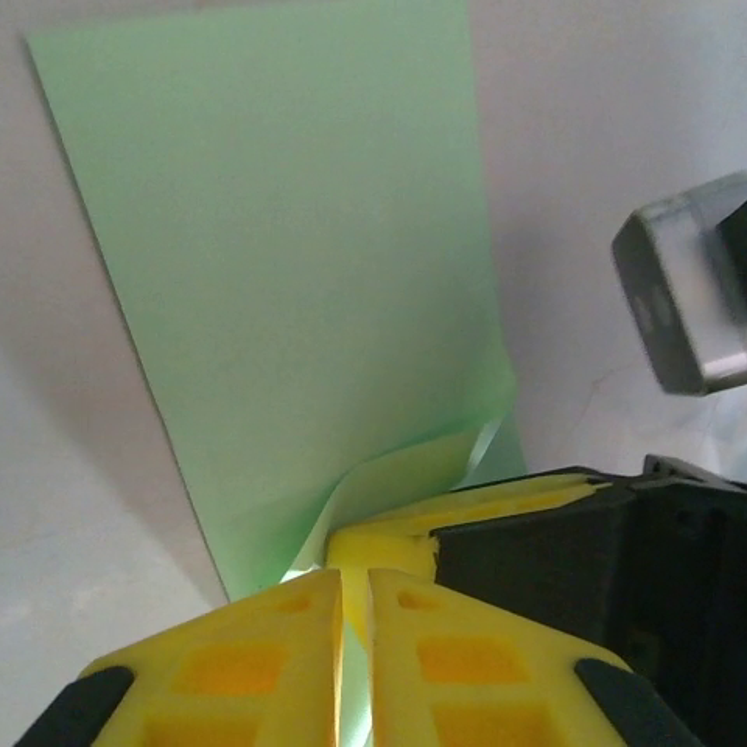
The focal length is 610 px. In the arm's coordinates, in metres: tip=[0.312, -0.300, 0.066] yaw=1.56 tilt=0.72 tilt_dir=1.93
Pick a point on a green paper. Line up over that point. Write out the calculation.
Green paper: at (274, 159)
Going straight down, the gripper lands at: (214, 504)
Error right in the image ≈ 0.016 m
Error up in the image ≈ 0.070 m
Image right, in the arm's axes = (cos(yaw), sin(yaw)) = (cos(1.56), sin(1.56)) = (0.011, 1.000)
Image up, in the arm's axes = (-sin(yaw), cos(yaw)) = (-1.000, 0.011)
Move = error right · image right + error up · image up = 0.016 · (0.011, 1.000) + 0.070 · (-1.000, 0.011) = (-0.070, 0.017) m
Target = tip + move = (0.312, -0.300) + (-0.070, 0.017) = (0.242, -0.283) m
Length of the move = √((-0.070)² + 0.017²) = 0.072 m
Lined up before moving (within 0.02 m)? 0.072 ≥ 0.02, so no
